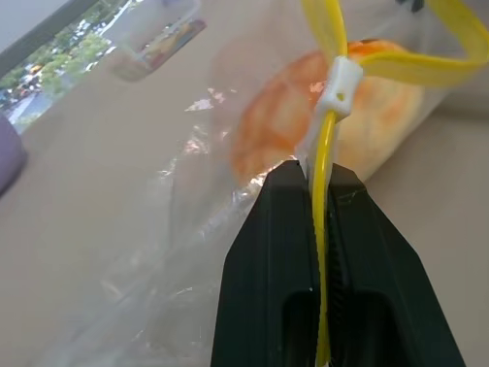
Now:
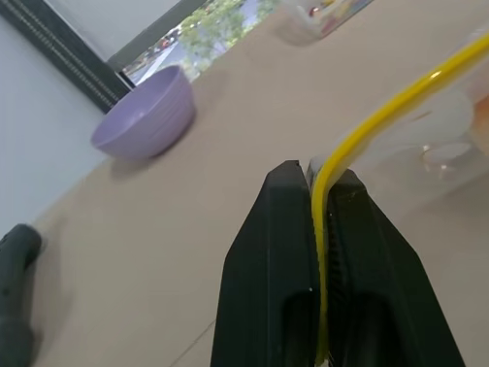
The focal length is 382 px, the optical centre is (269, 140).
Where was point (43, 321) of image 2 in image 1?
out of view
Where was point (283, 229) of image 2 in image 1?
on the gripper
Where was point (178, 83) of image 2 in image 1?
out of view
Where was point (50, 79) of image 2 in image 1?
out of view
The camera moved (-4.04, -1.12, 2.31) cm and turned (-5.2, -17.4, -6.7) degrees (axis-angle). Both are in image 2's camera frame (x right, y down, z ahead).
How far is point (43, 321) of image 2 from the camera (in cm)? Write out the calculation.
In image 1: out of view, so can't triangulate
Estimated depth ≈ 28.7 cm
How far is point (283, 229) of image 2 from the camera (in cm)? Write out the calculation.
In image 1: it moves with the camera, so can't triangulate
Estimated depth ≈ 6.6 cm
